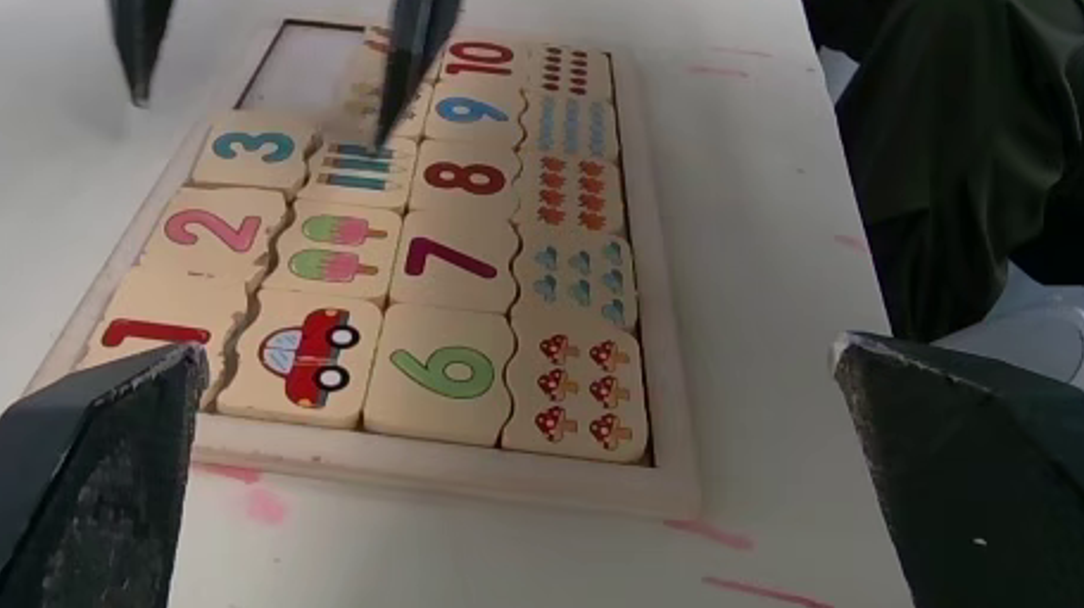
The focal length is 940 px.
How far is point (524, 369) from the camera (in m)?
0.196
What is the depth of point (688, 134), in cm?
29.0
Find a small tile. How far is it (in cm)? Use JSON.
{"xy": [438, 374], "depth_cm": 19.4}
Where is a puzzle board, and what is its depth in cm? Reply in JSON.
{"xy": [431, 309], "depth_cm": 20.9}
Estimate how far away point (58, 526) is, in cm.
6.4
